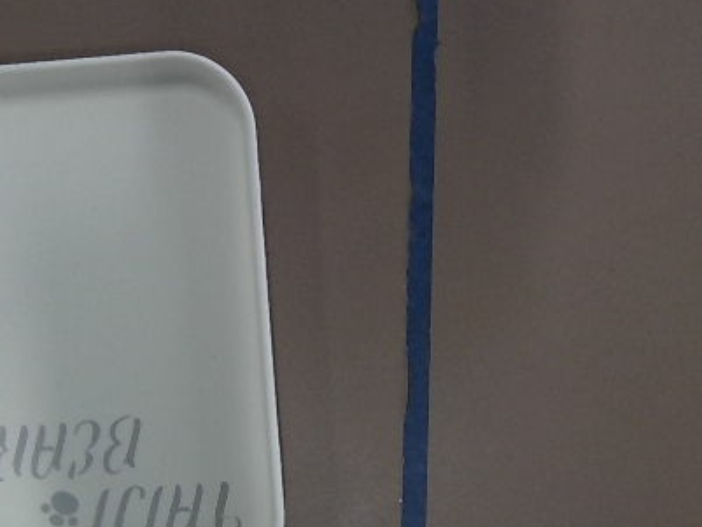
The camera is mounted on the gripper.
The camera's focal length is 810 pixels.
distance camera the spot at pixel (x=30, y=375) about 0.334 m
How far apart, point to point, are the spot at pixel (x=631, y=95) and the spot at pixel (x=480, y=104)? about 0.060 m
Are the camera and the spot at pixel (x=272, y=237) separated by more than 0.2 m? yes
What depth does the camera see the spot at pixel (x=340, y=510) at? about 0.342 m
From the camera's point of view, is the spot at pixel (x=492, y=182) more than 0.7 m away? no
